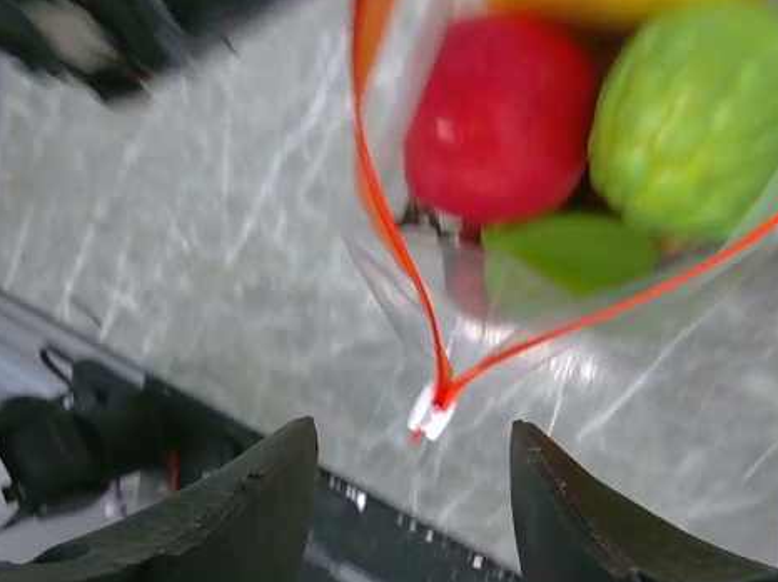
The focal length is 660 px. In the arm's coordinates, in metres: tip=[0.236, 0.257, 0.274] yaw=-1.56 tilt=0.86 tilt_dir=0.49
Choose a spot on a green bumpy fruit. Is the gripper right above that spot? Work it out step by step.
Green bumpy fruit: pixel (718, 85)
Spot straight below the gripper: (642, 329)
Gap right in the image ≈ 0.052 m
Gap up in the image ≈ 0.088 m
Image right, in the arm's axes = (cos(yaw), sin(yaw)) = (cos(-1.56), sin(-1.56)) = (0.011, -1.000)
Image up, in the arm's axes = (-sin(yaw), cos(yaw)) = (1.000, 0.011)
Move = gap right * image right + gap up * image up = 0.052 * (0.011, -1.000) + 0.088 * (1.000, 0.011) = (0.089, -0.051) m
Target = tip + move = (0.236, 0.257) + (0.089, -0.051) = (0.325, 0.206) m
Length of the move = sqrt(0.089^2 + (-0.051)^2) = 0.103 m
Lined up (within 0.02 m)? 0.103 >= 0.02, so no
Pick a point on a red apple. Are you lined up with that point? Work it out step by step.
Red apple: pixel (496, 139)
Spot straight below the gripper: (642, 329)
Gap right in the image ≈ -0.018 m
Gap up in the image ≈ 0.080 m
Image right, in the arm's axes = (cos(yaw), sin(yaw)) = (cos(-1.56), sin(-1.56)) = (0.011, -1.000)
Image up, in the arm's axes = (-sin(yaw), cos(yaw)) = (1.000, 0.011)
Move = gap right * image right + gap up * image up = -0.018 * (0.011, -1.000) + 0.080 * (1.000, 0.011) = (0.080, 0.019) m
Target = tip + move = (0.236, 0.257) + (0.080, 0.019) = (0.316, 0.276) m
Length of the move = sqrt(0.080^2 + 0.019^2) = 0.082 m
Lined up (within 0.02 m)? 0.082 >= 0.02, so no
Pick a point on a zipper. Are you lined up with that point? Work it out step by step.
Zipper: pixel (374, 10)
Spot straight below the gripper: (642, 329)
Gap right in the image ≈ -0.022 m
Gap up in the image ≈ 0.101 m
Image right, in the arm's axes = (cos(yaw), sin(yaw)) = (cos(-1.56), sin(-1.56)) = (0.011, -1.000)
Image up, in the arm's axes = (-sin(yaw), cos(yaw)) = (1.000, 0.011)
Move = gap right * image right + gap up * image up = -0.022 * (0.011, -1.000) + 0.101 * (1.000, 0.011) = (0.101, 0.023) m
Target = tip + move = (0.236, 0.257) + (0.101, 0.023) = (0.337, 0.280) m
Length of the move = sqrt(0.101^2 + 0.023^2) = 0.104 m
Lined up (within 0.02 m)? 0.104 >= 0.02, so no
